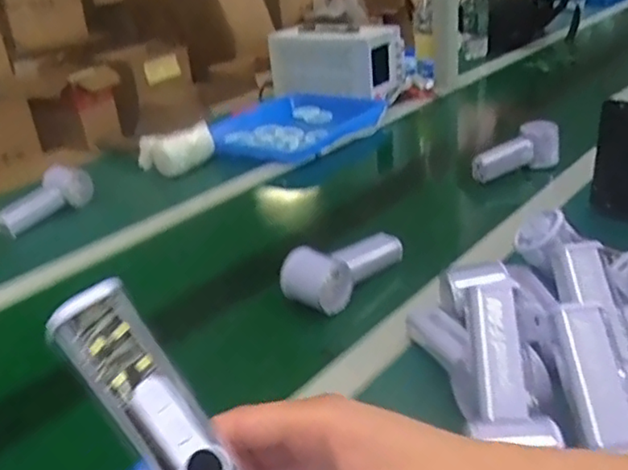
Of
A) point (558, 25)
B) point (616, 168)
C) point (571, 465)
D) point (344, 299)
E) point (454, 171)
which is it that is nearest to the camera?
point (571, 465)

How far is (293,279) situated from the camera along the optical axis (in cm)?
66.5

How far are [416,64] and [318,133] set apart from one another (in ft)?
1.360

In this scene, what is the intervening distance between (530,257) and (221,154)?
2.062 feet

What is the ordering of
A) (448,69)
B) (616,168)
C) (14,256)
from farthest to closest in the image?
(448,69) > (14,256) > (616,168)

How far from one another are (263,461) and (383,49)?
3.760 ft

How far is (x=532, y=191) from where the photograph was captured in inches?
38.54

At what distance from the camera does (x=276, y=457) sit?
298 mm

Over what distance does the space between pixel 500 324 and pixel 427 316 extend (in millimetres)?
133

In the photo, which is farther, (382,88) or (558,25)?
(558,25)

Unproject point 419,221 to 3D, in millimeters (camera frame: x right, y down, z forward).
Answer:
(253, -32, 1530)

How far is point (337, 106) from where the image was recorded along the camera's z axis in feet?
4.290

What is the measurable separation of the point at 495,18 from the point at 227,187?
1199mm

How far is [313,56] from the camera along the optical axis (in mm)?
1334

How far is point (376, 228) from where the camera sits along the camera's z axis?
1.402 meters

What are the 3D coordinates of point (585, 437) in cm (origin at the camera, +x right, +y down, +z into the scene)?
(17.6, 13.1, 41.0)

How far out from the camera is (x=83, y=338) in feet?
0.826

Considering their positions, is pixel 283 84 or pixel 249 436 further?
pixel 283 84

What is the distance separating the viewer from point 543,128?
946 mm

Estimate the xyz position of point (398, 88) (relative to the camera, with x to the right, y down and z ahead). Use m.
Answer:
(0.183, -0.318, 1.379)

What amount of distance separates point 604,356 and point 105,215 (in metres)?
0.808

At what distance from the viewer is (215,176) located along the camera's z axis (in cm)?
110.3

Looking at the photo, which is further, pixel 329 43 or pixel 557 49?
pixel 557 49
